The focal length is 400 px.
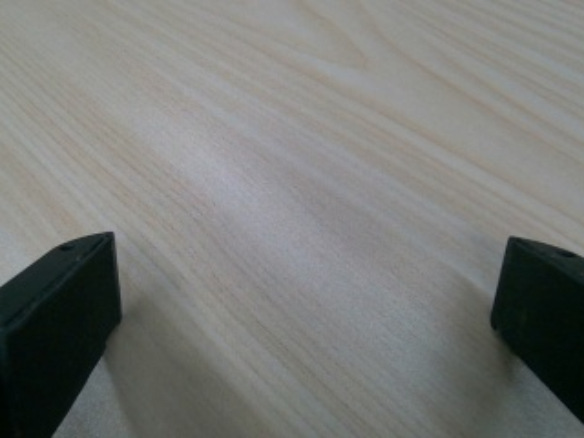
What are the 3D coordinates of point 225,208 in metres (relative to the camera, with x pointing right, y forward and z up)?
(-0.019, 0.111, 0.003)

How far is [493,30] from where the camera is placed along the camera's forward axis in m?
0.15

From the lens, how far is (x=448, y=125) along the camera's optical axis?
130mm

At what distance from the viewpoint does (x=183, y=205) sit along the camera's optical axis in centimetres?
11.1

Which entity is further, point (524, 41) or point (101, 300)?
point (524, 41)

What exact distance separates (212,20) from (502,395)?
0.15 m

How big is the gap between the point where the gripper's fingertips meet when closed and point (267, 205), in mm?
13

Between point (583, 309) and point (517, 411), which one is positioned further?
point (517, 411)

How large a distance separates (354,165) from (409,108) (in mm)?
30

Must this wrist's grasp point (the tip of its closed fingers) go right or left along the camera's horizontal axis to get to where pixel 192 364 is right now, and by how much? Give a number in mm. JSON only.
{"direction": "left", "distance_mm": 25}

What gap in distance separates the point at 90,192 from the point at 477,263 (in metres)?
0.11

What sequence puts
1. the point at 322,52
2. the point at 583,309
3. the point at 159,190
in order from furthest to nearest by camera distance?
the point at 322,52, the point at 159,190, the point at 583,309

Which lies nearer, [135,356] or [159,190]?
[135,356]

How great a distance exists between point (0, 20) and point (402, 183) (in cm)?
15.9

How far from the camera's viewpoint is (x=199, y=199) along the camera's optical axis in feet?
0.37

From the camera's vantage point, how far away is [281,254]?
106 millimetres

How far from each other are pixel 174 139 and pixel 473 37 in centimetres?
11.5

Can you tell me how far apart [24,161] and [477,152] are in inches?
5.45

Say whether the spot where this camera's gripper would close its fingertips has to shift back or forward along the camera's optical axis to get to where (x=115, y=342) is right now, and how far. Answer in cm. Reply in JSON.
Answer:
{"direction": "back", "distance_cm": 1.9}

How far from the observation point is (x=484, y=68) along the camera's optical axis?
0.14 metres

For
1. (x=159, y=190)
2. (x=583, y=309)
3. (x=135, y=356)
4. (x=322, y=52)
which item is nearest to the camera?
(x=583, y=309)

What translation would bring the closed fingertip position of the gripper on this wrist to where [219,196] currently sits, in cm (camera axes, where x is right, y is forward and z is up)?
(-2.2, 0.1, 1.3)

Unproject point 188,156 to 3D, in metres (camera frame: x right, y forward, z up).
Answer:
(-0.031, 0.119, 0.019)

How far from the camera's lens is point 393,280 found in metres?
0.10

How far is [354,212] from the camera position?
0.11 m

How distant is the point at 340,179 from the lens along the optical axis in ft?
0.39

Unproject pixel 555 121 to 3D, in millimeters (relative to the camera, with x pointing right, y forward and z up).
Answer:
(85, 133, 32)
